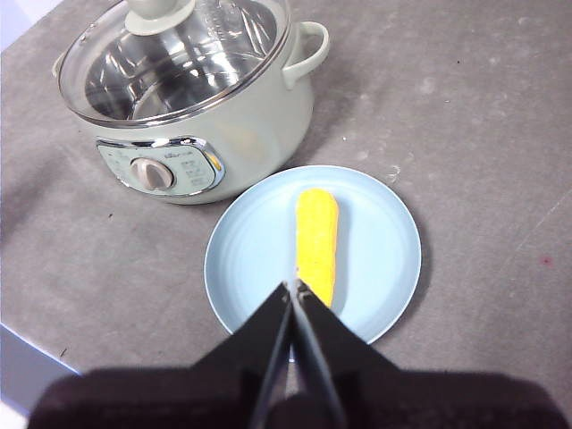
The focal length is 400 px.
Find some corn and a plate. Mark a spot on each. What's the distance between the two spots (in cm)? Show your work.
Corn: pixel (316, 207), depth ≈ 37.5 cm
Plate: pixel (251, 249), depth ≈ 40.4 cm
Offset across the image ≈ 7.6 cm
Depth offset = 40.4 − 37.5 = 2.9 cm
Straight-line distance = √(offset across the image² + depth offset²) = √(7.6² + 2.9²) = 8.1 cm
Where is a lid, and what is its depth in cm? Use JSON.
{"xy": [123, 79], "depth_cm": 46.7}
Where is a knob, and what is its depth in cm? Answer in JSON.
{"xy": [154, 174], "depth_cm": 37.4}
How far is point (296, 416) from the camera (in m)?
0.101
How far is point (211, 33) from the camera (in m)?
0.491
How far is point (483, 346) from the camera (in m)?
0.319
